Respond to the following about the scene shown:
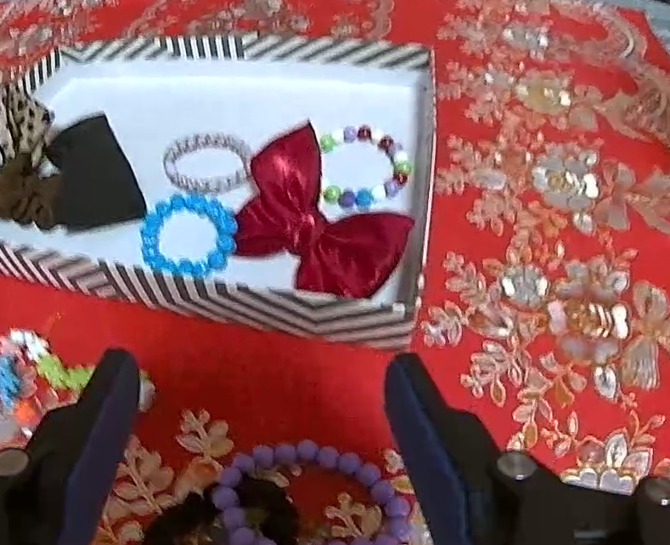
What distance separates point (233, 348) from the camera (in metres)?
0.244

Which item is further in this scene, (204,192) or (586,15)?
(586,15)

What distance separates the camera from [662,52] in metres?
0.417

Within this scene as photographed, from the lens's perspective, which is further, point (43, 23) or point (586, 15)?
point (43, 23)

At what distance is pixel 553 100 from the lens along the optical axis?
0.368 metres

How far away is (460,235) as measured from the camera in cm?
28.6

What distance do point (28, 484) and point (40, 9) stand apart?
714 millimetres

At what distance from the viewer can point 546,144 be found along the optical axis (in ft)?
1.089

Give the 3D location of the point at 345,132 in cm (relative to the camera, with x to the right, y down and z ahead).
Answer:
(0.8, -9.1, 33.3)

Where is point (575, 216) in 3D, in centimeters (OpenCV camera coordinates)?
(14.7, -3.1, 29.1)

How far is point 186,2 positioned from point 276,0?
0.108 metres

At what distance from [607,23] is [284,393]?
0.505 m

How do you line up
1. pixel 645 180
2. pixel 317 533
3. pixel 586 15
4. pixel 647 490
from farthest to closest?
pixel 586 15 → pixel 645 180 → pixel 317 533 → pixel 647 490

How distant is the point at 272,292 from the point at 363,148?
15.0 cm

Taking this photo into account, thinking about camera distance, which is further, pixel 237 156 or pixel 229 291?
pixel 237 156

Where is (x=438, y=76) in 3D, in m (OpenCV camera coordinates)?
(0.086, -0.153, 0.389)

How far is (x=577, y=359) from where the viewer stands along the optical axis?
0.765 ft

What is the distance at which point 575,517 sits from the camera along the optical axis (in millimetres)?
73

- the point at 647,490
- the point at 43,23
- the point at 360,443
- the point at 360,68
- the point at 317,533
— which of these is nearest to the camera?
the point at 647,490

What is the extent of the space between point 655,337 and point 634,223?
82 mm

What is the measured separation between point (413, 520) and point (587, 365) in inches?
4.41

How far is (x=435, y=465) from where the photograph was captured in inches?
3.53

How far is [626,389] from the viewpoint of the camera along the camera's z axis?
0.221 metres
